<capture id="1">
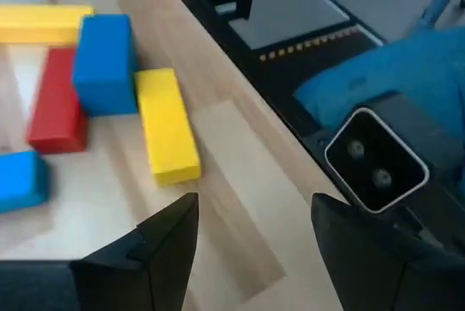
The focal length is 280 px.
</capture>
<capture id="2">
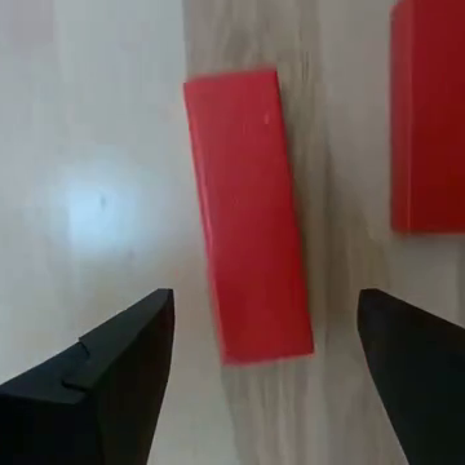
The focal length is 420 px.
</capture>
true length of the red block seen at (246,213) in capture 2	9 cm.
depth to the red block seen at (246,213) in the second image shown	12 cm.
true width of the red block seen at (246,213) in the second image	3 cm.
